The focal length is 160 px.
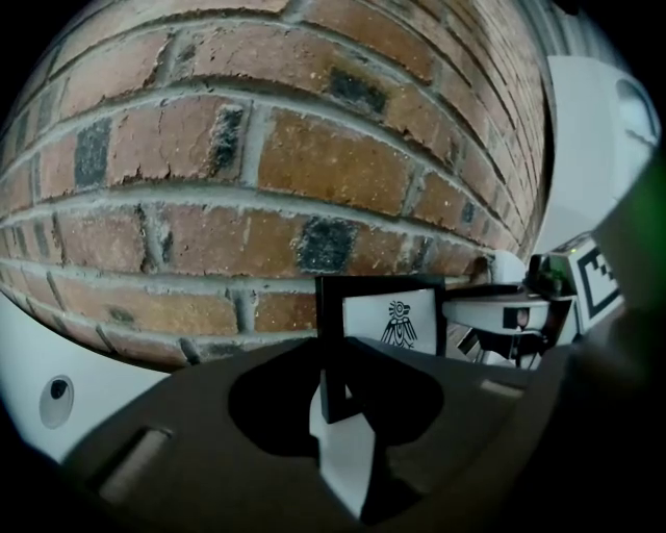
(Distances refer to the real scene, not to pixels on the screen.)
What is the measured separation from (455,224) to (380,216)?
0.11 m

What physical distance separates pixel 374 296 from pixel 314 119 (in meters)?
0.13

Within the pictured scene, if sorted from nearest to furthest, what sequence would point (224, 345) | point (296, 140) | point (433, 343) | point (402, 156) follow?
point (296, 140)
point (402, 156)
point (224, 345)
point (433, 343)

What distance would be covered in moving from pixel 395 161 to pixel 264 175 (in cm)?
9.0

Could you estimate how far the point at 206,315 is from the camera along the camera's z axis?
0.330ft

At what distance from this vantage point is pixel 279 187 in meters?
0.08

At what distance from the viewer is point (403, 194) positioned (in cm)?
11.2

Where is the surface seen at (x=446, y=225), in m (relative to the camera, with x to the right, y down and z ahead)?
(0.126, -0.043, 0.148)

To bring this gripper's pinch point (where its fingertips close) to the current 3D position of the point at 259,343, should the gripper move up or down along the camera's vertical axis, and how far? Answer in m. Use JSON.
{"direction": "down", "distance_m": 0.021}

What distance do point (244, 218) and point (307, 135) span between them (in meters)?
0.06

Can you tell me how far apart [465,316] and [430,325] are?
3.6 centimetres

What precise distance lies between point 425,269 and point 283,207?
161 mm

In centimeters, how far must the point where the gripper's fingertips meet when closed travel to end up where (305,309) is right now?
4.0

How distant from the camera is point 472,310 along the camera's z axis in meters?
0.11

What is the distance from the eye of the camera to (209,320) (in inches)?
4.05

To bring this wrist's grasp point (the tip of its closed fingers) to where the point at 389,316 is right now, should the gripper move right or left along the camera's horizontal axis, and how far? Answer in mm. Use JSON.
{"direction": "right", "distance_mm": 42}

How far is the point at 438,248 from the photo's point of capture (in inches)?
6.27

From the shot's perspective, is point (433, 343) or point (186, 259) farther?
point (433, 343)

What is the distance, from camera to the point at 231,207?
0.255 feet

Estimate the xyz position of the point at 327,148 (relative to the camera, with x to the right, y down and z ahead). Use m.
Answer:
(-0.003, -0.068, 0.081)

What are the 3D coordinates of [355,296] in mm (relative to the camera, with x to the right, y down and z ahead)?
(18, 25, 119)

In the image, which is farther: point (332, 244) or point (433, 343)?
point (433, 343)

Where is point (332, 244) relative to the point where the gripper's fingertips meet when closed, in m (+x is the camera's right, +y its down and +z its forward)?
(-0.008, -0.068, 0.001)

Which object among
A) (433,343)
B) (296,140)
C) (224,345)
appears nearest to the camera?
(296,140)

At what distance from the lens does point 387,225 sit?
4.75 inches

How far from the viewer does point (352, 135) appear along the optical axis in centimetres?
8.1

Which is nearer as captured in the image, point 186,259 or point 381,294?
point 186,259
